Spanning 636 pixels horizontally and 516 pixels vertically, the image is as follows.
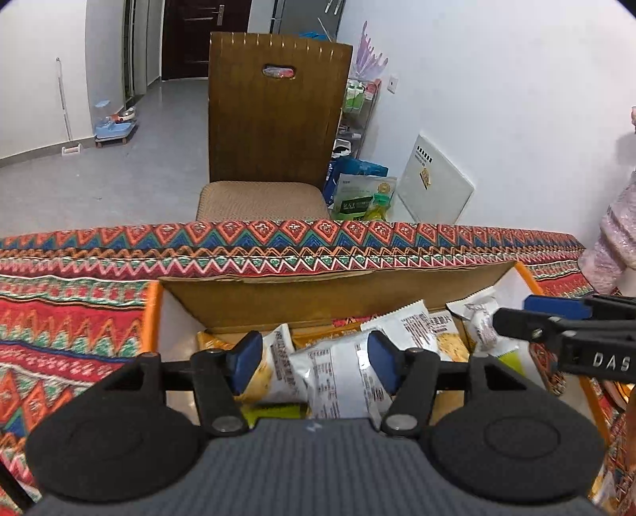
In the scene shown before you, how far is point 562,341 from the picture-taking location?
0.326ft

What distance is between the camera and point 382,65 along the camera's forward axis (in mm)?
1346

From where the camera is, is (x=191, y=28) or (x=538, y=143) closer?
(x=538, y=143)

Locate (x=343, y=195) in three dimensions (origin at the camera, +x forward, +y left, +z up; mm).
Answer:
(1340, -126, 316)

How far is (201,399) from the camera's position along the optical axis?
6.8 cm

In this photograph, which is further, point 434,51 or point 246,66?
point 434,51

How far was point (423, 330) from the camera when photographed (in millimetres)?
222

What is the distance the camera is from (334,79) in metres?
0.69

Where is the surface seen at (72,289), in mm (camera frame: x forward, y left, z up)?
(209, 228, -24)

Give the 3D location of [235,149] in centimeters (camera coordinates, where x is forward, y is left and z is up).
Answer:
(75.7, 22.2, 31.8)

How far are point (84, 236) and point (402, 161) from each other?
131.5 centimetres

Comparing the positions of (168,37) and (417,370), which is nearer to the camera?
(417,370)

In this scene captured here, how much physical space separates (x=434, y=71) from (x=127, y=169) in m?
1.82

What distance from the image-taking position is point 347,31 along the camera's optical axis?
173.5 cm

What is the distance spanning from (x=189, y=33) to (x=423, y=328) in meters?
4.29

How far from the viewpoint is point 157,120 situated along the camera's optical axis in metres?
2.12

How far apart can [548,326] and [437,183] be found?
41.47 inches

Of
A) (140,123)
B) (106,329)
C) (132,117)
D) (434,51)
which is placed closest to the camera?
(106,329)

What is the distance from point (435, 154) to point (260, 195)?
0.71 metres

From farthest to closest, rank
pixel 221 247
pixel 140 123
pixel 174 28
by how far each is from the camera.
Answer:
pixel 174 28
pixel 140 123
pixel 221 247

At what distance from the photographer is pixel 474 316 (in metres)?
0.24

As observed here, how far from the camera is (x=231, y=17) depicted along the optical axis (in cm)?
269.9

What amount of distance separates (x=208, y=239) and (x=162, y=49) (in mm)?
4200
